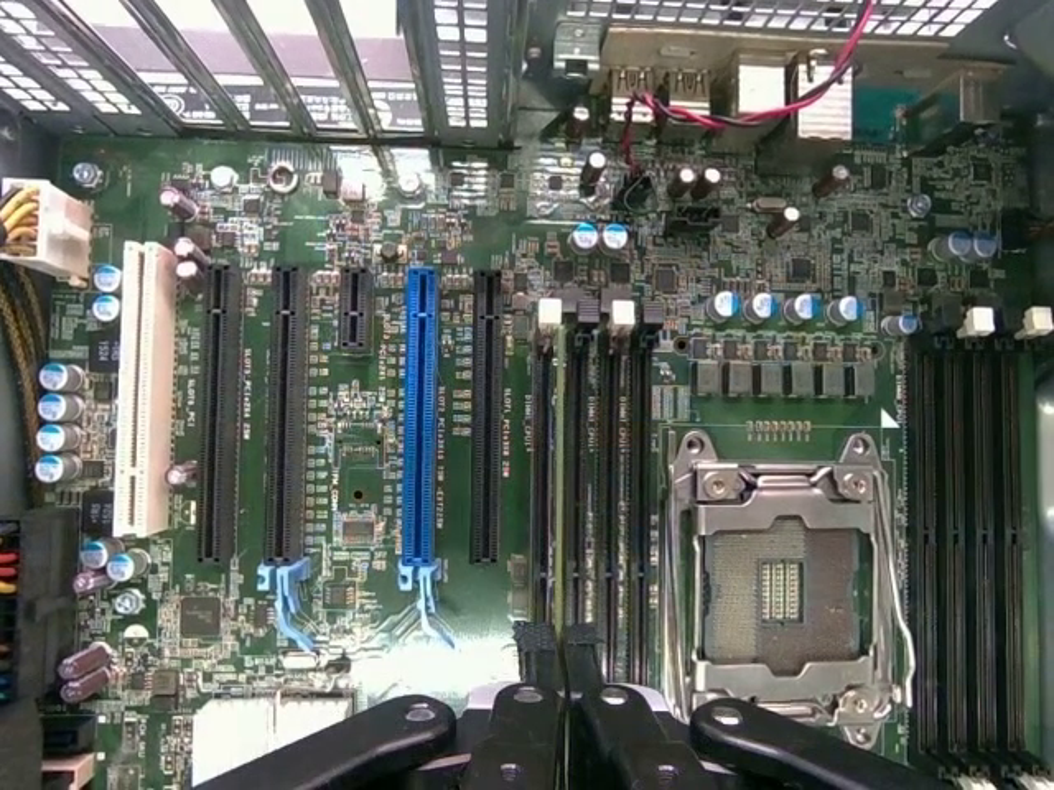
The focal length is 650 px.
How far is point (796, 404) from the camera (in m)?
0.21
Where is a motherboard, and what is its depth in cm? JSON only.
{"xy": [382, 423], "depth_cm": 20.6}
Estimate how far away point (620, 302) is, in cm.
19.4
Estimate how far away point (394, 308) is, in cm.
20.8
